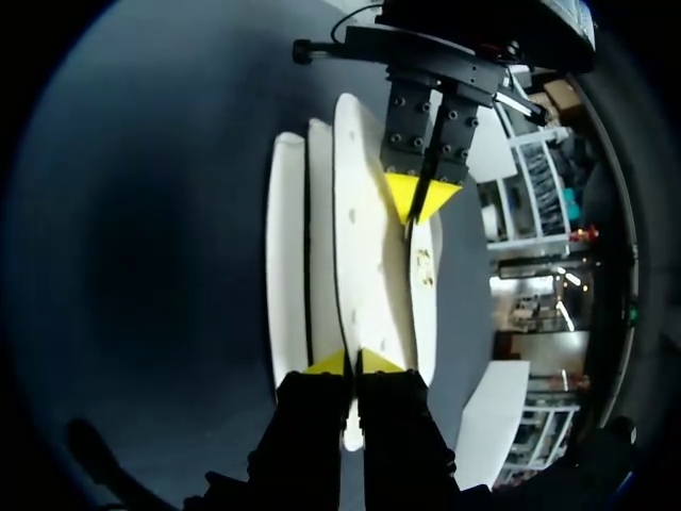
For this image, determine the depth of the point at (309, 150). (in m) around 0.153 meters
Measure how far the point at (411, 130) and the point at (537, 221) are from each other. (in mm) around 2464 millimeters
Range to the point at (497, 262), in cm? around 225.4 centimeters
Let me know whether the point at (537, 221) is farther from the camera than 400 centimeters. no
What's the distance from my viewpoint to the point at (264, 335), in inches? around 5.0 inches
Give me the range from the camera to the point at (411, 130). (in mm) around 108 millimeters
